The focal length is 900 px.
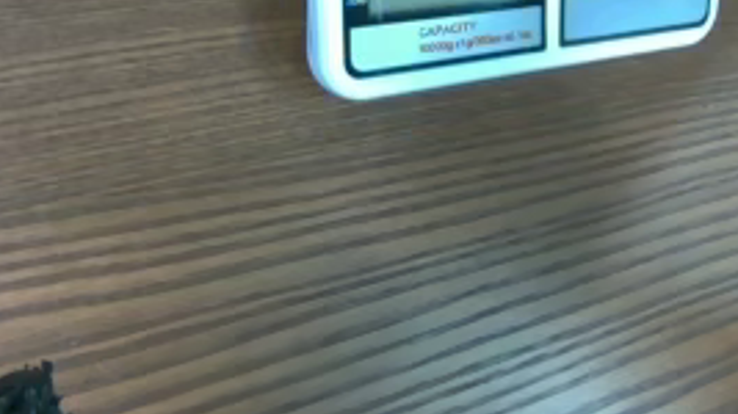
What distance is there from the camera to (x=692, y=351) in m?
0.347

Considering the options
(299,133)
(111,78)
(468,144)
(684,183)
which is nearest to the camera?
(111,78)

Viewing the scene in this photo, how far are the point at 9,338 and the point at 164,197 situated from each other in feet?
0.156

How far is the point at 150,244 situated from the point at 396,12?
87mm

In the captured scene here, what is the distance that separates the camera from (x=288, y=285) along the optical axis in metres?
0.262

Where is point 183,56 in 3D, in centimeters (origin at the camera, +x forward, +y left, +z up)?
(23.4, 4.6, 3.9)

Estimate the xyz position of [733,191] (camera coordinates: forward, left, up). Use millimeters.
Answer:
(340, -144, 5)

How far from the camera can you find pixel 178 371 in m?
0.253

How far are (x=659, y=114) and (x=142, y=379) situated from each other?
191 millimetres

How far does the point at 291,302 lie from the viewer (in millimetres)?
264

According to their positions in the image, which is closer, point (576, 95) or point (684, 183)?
point (576, 95)

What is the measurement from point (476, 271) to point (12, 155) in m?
0.139

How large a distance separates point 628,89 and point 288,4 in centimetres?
12.9

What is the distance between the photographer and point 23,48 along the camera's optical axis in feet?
0.714

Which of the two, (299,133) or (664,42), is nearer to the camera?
(299,133)

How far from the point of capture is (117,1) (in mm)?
224

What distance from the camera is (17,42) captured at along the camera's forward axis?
0.712 ft

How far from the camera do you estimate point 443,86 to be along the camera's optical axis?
270 millimetres

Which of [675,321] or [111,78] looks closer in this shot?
[111,78]

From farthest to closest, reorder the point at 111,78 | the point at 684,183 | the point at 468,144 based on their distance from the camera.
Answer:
the point at 684,183 > the point at 468,144 > the point at 111,78

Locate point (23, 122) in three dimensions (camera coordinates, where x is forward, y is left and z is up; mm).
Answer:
(222, 80, 20)

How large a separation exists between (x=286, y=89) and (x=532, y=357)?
12.9cm

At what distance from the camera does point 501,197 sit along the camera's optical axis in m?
0.289
